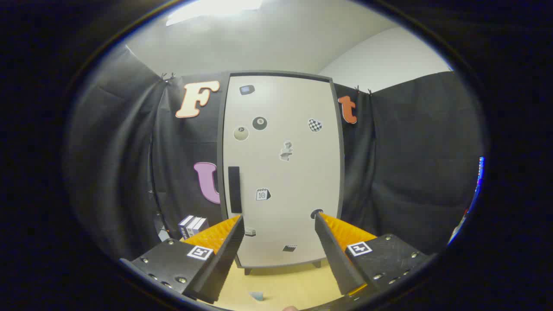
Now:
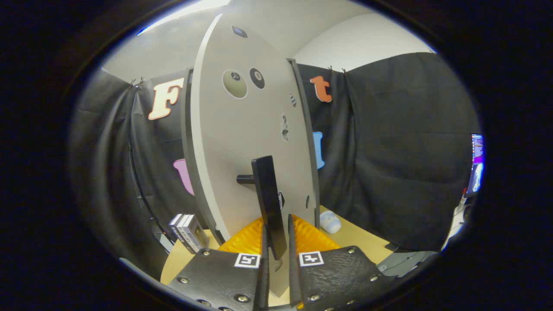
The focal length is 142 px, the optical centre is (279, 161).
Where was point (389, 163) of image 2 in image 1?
[403, 187]
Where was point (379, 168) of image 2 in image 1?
[393, 192]
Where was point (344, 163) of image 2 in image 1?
[360, 185]
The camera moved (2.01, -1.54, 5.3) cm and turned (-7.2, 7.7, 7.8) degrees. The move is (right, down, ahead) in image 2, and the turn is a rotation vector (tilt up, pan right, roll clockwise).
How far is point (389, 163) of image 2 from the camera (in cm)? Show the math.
In image 1: (403, 187)
Lens distortion: too large to triangulate
Estimated depth ~ 83.9 cm
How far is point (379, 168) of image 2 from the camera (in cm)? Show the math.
In image 1: (393, 192)
Lens distortion: too large to triangulate
Estimated depth ~ 93.5 cm
